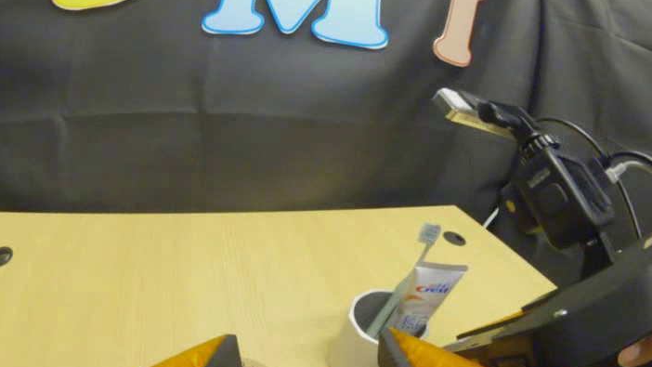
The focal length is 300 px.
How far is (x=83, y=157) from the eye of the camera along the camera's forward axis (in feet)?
1.765

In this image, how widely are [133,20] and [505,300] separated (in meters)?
1.030

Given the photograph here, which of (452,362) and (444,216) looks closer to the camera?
(452,362)

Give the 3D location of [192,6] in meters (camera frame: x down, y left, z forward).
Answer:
(-0.450, 0.282, 0.496)

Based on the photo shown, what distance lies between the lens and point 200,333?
0.306 meters

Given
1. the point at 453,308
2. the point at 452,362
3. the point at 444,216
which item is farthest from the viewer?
the point at 444,216

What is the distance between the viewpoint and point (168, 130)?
605mm

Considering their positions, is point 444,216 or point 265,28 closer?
point 265,28

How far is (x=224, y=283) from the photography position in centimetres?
40.4

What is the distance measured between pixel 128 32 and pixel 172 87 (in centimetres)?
19.3

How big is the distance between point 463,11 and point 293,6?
511mm

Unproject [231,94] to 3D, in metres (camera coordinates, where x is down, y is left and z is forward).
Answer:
(-0.232, 0.209, 0.621)

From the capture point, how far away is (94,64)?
46.0 centimetres

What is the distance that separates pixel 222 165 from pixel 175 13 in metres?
0.436

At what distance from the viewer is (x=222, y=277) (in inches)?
16.42

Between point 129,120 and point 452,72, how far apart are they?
0.869 metres

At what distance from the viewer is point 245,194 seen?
73.8 cm

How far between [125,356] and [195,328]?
10.6 cm

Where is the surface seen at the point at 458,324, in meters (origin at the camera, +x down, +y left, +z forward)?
(0.258, -0.223, 0.403)

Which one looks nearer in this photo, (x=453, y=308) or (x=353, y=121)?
(x=453, y=308)

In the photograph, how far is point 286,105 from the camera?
0.675m

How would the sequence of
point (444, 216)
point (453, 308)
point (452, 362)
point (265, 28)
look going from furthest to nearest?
point (444, 216) > point (265, 28) > point (453, 308) > point (452, 362)

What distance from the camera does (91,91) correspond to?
485 millimetres
